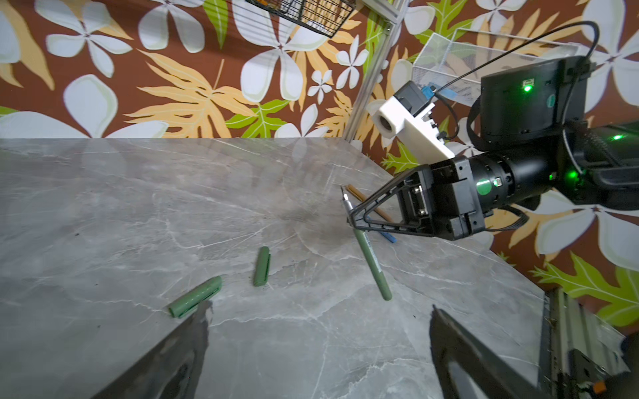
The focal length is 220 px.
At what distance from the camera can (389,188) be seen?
22.3cm

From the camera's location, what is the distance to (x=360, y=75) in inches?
30.07

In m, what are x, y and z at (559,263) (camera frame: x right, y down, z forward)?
(0.579, 0.148, 0.535)

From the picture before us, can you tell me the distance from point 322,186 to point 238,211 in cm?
22.1

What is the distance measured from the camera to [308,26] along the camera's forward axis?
17.10 inches

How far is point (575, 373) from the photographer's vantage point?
0.36 metres

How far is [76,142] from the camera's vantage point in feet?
1.25

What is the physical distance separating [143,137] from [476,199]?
56.9cm

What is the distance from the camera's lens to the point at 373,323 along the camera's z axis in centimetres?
31.0

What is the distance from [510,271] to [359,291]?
439 mm

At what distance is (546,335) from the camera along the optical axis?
1.345 feet

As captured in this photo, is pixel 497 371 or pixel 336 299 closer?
pixel 497 371

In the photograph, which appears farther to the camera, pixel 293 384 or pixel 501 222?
pixel 501 222

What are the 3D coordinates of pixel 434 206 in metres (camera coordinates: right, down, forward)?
(0.112, 0.009, 0.215)

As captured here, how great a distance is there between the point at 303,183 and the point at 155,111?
1.073 ft

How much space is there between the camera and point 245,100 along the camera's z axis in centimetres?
55.2

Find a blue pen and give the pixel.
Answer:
(386, 236)

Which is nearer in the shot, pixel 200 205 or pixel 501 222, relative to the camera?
pixel 200 205
